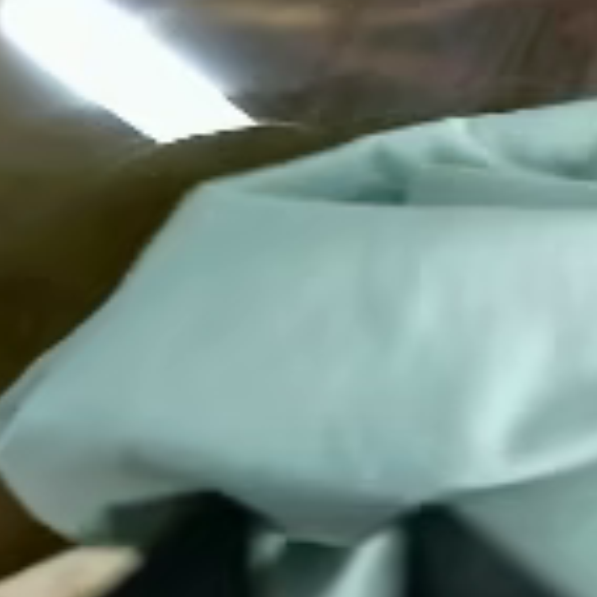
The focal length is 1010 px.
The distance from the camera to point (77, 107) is 186 millimeters.
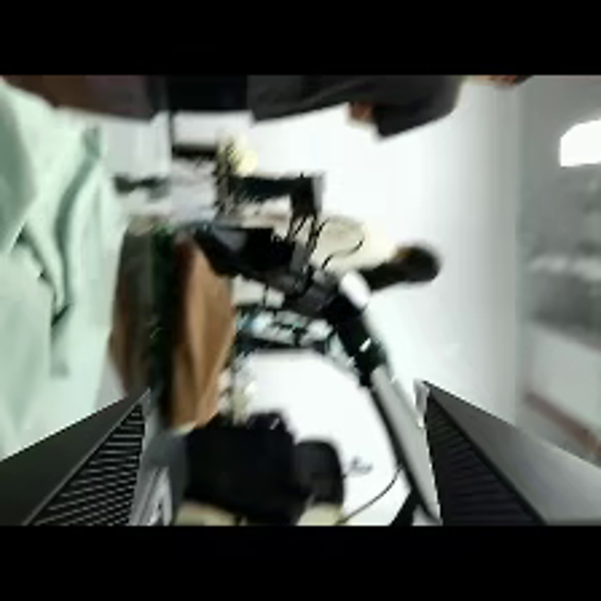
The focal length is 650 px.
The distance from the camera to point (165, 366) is 1023 millimeters.
